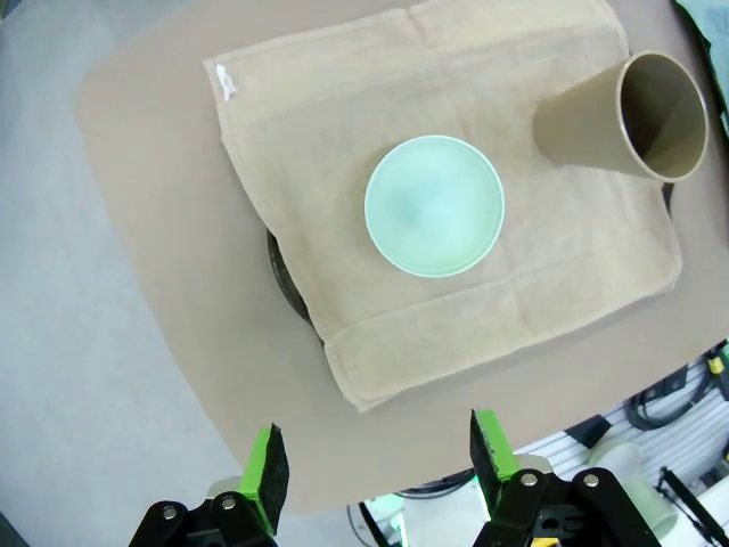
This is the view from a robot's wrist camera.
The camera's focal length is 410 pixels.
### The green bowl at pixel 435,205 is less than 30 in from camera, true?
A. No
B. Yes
B

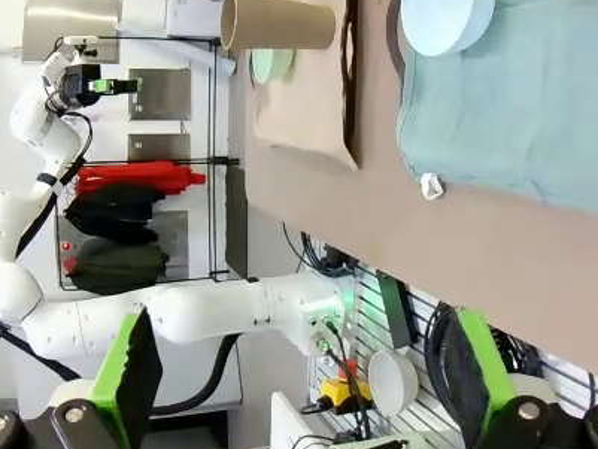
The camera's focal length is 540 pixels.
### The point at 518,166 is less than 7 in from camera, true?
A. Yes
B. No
B

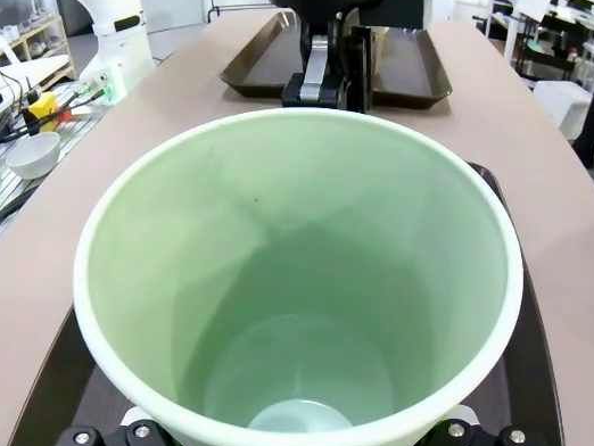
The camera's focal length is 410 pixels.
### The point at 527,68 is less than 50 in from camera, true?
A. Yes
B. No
B

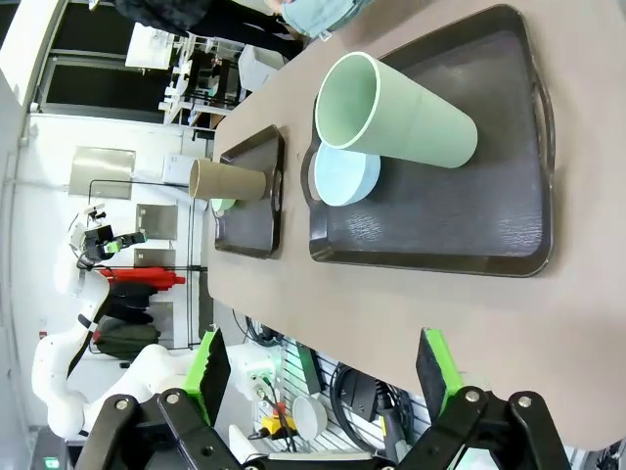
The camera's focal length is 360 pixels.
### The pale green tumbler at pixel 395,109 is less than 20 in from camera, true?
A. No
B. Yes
B

